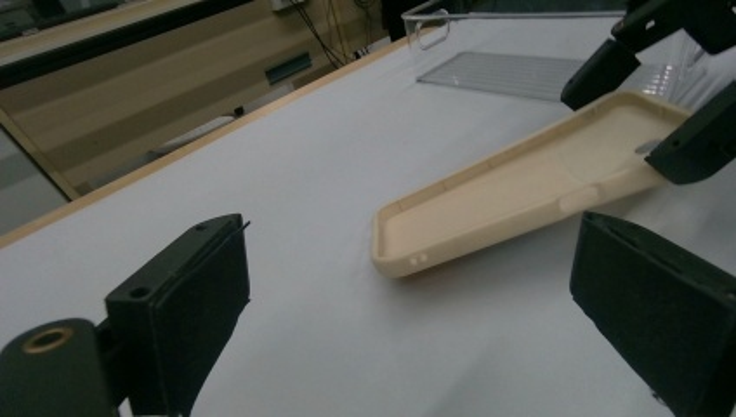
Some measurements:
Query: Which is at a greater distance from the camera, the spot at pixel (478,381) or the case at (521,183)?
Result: case at (521,183)
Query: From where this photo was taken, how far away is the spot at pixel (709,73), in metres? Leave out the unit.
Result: 0.300
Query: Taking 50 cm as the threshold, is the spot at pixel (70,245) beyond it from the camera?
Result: No
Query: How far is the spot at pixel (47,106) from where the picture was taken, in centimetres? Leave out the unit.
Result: 112.0
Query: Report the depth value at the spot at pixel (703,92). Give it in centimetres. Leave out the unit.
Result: 28.1
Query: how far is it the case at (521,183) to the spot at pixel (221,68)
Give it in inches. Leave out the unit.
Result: 56.1
